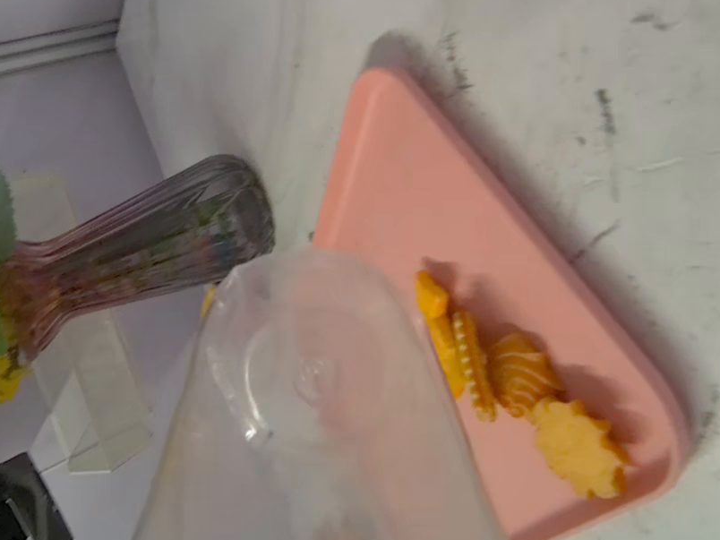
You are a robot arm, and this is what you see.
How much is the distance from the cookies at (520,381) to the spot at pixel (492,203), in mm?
around 77mm
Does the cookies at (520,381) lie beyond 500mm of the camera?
no
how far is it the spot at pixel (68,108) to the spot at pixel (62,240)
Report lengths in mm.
around 408mm
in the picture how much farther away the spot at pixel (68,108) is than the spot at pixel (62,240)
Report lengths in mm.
around 327mm
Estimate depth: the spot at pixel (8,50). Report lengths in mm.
around 740mm
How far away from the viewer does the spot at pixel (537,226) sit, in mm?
around 262mm
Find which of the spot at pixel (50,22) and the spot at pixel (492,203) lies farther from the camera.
the spot at pixel (50,22)
